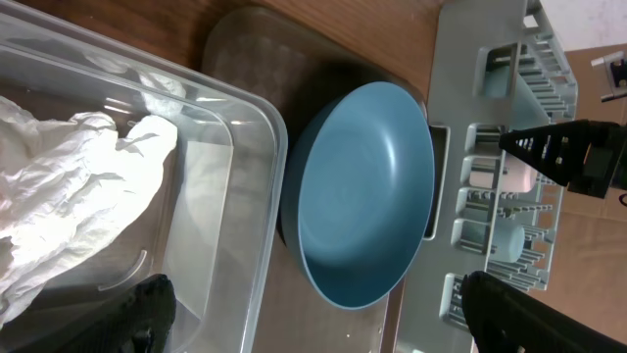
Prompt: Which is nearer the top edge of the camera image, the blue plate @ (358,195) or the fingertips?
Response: The blue plate @ (358,195) is closer to the top edge than the fingertips.

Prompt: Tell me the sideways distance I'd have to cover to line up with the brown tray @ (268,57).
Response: The left-right offset of the brown tray @ (268,57) with respect to the end effector is 3.5 centimetres to the left.

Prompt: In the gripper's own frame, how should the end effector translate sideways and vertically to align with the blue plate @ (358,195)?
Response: The in-plane displacement from the gripper axis to the blue plate @ (358,195) amounts to 4.5 centimetres to the right and 9.4 centimetres down.

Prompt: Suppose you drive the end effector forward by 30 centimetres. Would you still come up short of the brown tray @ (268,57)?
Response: no

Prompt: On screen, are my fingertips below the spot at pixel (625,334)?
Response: No.

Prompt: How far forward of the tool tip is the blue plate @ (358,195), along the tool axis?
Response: The forward distance from the fingertips along the tool axis to the blue plate @ (358,195) is 22.4 centimetres.

